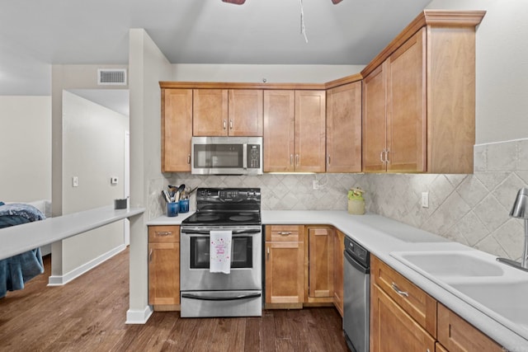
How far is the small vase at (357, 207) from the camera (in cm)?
279.9
